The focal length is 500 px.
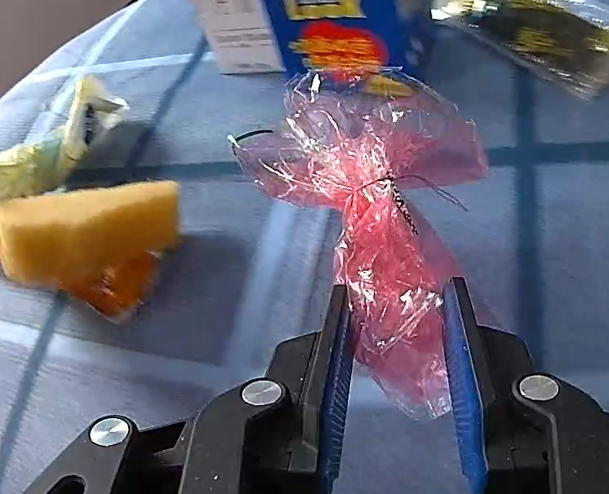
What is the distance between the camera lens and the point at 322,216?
216 mm

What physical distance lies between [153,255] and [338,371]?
15.4cm

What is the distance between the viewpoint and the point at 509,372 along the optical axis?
82 millimetres

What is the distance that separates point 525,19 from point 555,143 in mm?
83

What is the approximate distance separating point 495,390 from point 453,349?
1.7 cm

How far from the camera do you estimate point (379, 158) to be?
146mm

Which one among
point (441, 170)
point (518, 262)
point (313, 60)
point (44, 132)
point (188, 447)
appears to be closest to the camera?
point (188, 447)

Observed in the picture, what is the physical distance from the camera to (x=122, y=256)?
0.675ft

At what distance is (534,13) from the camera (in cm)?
22.6

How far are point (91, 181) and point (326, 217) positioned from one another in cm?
15.2

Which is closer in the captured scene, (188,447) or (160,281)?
(188,447)

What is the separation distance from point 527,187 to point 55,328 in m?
0.23

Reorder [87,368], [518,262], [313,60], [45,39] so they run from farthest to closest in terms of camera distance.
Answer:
1. [45,39]
2. [313,60]
3. [87,368]
4. [518,262]

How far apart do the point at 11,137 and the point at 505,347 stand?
36.9 cm

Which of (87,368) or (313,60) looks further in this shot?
(313,60)

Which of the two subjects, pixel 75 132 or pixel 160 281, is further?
pixel 75 132

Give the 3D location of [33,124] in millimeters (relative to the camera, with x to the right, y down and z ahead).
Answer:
(-207, -82, 333)

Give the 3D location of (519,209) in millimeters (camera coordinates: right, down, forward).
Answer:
(85, -13, 187)

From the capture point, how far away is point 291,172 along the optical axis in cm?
15.8

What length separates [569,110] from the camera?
0.20 m

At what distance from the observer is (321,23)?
22.9 centimetres

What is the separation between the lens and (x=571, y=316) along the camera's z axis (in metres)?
0.16

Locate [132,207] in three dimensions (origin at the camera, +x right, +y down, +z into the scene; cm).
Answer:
(-7.3, -1.5, 20.4)
